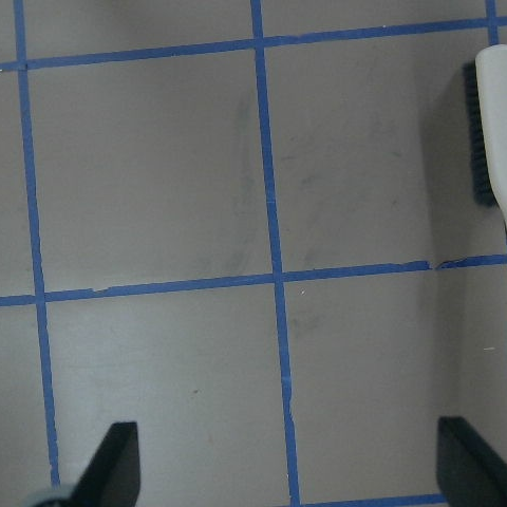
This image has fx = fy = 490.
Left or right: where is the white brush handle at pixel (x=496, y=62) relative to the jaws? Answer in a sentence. To center on the white brush handle at pixel (x=496, y=62), the arm must translate right.
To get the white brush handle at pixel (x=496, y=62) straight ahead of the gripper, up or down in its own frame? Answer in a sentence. In the gripper's own frame, the vertical direction toward the white brush handle at pixel (x=496, y=62) is up.
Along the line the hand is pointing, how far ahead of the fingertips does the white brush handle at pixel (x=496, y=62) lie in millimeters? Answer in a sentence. The forward distance from the fingertips along the gripper's pointing direction to the white brush handle at pixel (x=496, y=62) is 309 millimetres.
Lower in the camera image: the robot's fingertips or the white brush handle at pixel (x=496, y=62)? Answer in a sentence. The robot's fingertips are lower in the camera image.
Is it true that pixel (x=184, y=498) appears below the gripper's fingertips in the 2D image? Yes.
